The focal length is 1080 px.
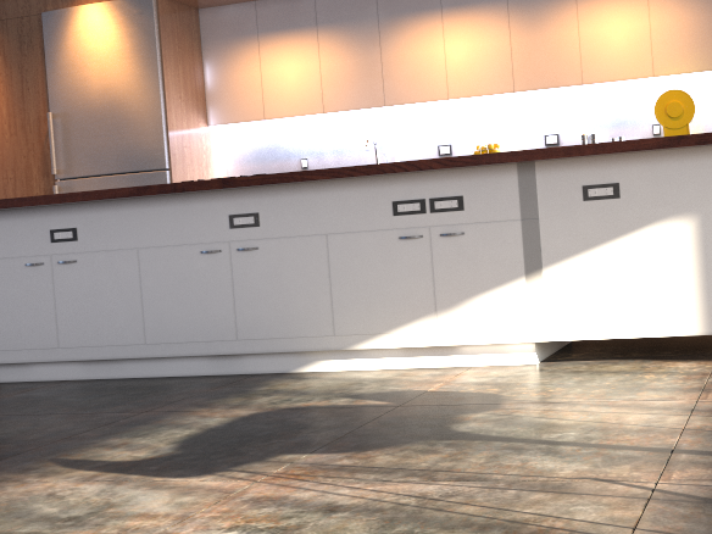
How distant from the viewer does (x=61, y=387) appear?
557 centimetres

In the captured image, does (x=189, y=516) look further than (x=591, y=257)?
No

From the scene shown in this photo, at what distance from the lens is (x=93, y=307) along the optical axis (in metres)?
5.68

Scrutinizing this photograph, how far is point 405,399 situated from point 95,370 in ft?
7.15

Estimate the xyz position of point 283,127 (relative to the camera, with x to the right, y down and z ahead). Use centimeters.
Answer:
(-55, -108, 841)

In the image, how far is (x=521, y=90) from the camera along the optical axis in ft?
24.3

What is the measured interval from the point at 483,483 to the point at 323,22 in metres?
5.74

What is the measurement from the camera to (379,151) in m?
8.12

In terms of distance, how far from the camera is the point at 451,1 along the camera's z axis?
7577mm

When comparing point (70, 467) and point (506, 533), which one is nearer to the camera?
point (506, 533)

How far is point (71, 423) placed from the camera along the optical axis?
4.38 m

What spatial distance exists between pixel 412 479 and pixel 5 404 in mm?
2831

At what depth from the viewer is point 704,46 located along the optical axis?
22.7 feet

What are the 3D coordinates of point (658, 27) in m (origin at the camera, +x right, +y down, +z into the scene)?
(2.02, -1.60, 7.03)

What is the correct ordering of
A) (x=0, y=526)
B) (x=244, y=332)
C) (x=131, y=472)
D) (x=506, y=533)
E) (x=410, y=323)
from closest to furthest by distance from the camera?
(x=506, y=533)
(x=0, y=526)
(x=131, y=472)
(x=410, y=323)
(x=244, y=332)

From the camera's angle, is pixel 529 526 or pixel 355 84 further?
pixel 355 84

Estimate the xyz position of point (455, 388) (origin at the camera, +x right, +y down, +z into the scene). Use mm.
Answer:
(404, 491, 4368)

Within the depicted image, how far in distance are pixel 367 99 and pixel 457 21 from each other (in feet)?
2.86

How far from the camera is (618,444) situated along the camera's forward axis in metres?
3.06

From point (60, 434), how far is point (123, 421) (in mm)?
259

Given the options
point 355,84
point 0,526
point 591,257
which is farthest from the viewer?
point 355,84

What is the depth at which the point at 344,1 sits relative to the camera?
25.9 feet

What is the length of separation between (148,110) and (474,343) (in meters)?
3.90
